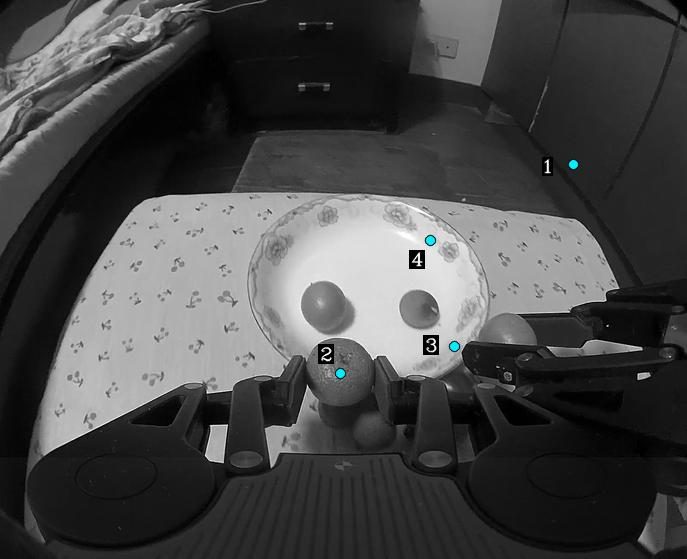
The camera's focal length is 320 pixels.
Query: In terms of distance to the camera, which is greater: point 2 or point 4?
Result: point 4
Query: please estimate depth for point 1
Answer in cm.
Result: about 70.4 centimetres
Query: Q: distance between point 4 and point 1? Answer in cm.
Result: about 79.3 centimetres
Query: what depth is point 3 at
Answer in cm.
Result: about 21.4 centimetres
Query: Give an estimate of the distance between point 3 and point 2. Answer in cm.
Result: about 11.1 centimetres
